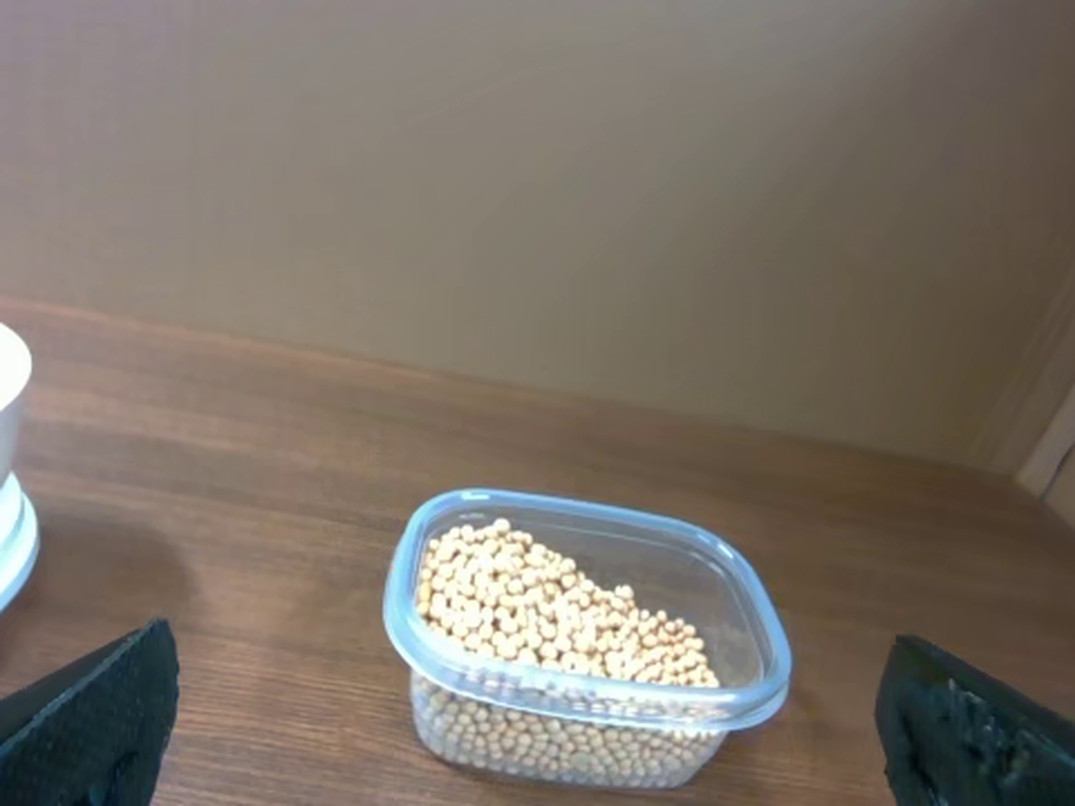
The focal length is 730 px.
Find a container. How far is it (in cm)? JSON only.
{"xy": [520, 719], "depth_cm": 26.2}
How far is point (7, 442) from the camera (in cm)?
28.8
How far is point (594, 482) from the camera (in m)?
0.519
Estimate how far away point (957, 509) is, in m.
0.601
